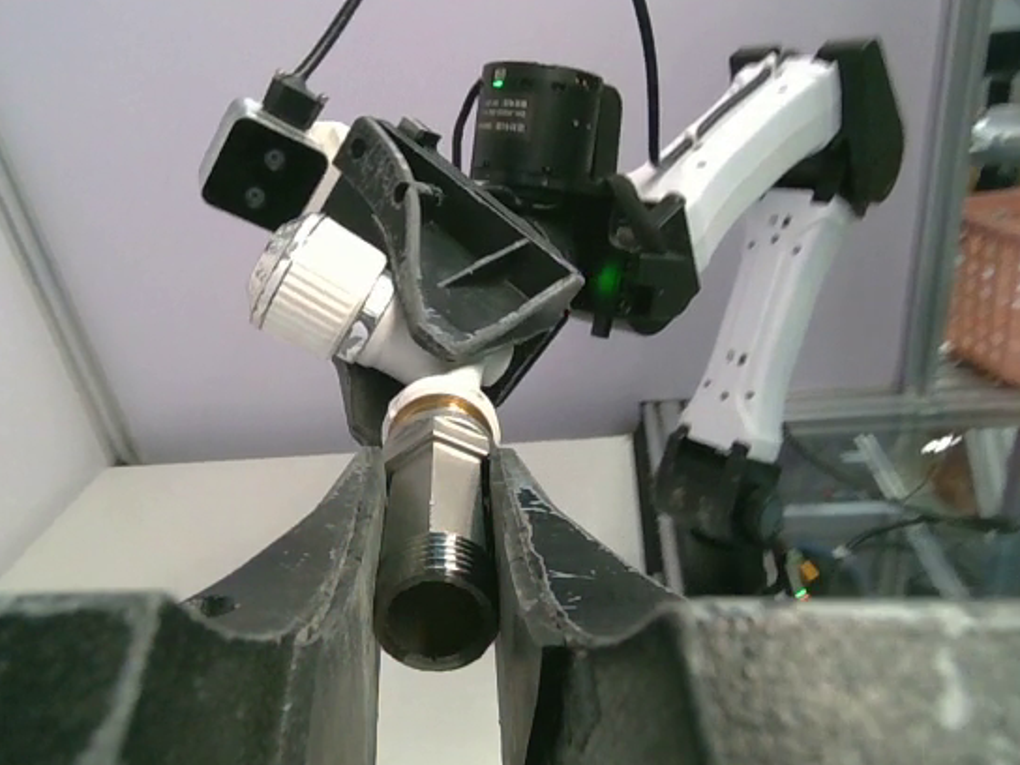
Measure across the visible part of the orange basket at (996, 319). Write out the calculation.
Physical span ≈ 20.7 cm
Edge pixels: (995, 192), (995, 375)
Span in the image = 375 − 192 = 183 px
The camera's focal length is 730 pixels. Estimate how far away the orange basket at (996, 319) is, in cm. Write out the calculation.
Distance = focal length × physical span ÷ span in the image = 730 × 20.7 ÷ 183 = 82.6 cm
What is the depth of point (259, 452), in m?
1.01
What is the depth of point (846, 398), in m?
0.82
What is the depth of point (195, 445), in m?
1.02
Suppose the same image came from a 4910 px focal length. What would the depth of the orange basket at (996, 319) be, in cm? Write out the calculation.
Distance = focal length × physical span ÷ span in the image = 4910 × 20.7 ÷ 183 = 555.4 cm
